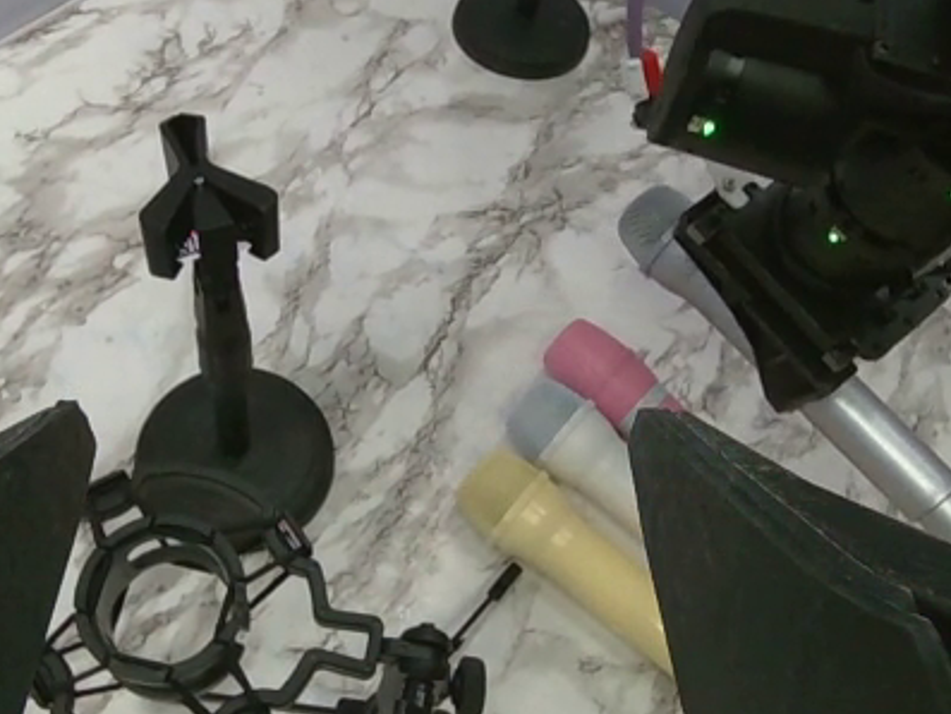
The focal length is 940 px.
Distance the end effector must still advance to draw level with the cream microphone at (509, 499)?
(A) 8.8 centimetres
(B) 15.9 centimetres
B
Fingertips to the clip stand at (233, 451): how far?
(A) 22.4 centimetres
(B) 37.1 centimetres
B
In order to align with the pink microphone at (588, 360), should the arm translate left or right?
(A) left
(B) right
B
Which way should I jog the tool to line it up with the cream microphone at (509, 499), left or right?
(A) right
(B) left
A
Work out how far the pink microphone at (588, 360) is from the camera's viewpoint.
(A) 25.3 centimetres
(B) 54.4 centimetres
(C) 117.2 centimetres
B
